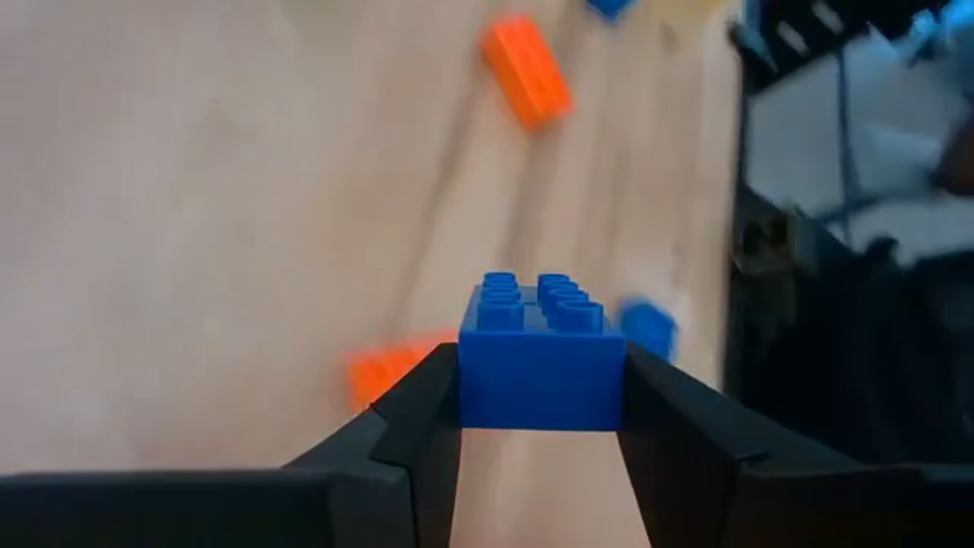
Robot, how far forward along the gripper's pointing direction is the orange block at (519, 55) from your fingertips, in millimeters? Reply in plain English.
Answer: Projected onto the approach axis, the distance from the fingertips to the orange block at (519, 55) comes to 229 millimeters.
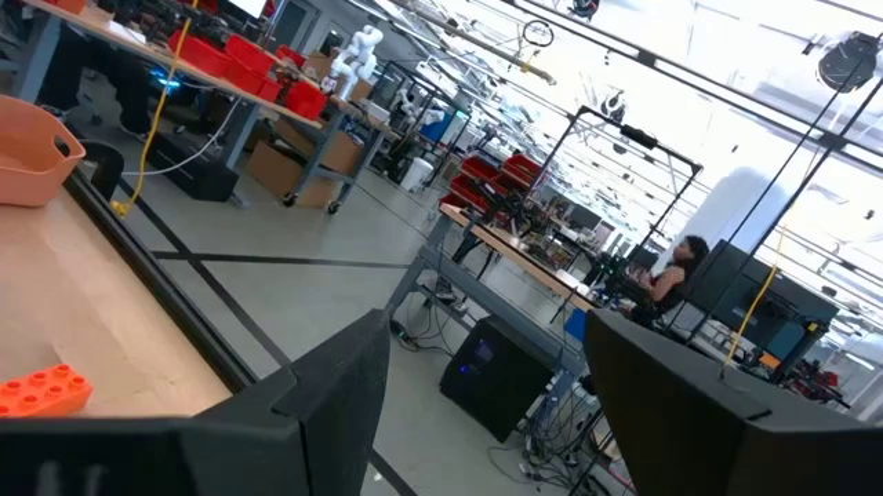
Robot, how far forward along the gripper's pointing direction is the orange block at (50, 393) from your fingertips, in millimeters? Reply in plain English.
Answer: Projected onto the approach axis, the distance from the fingertips to the orange block at (50, 393) comes to 154 millimeters.
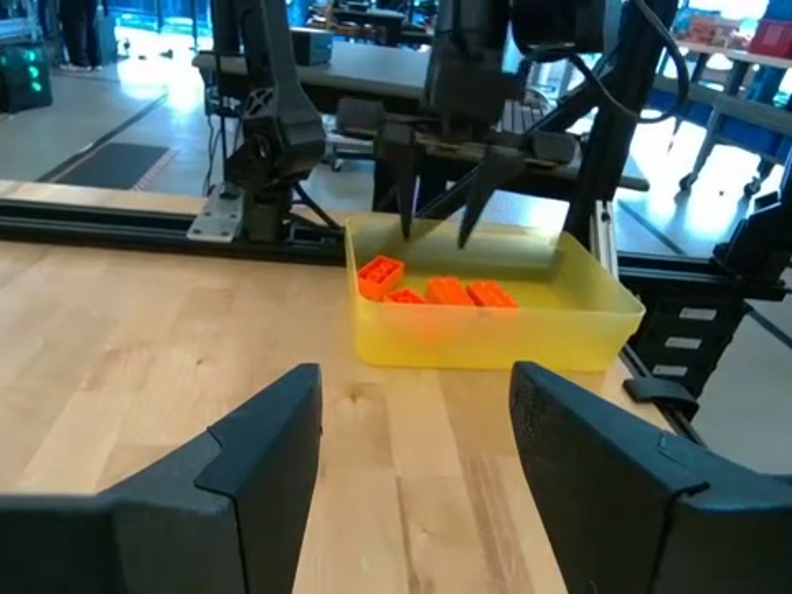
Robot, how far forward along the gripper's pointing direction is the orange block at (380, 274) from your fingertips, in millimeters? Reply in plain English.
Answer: Projected onto the approach axis, the distance from the fingertips to the orange block at (380, 274) comes to 429 millimeters.
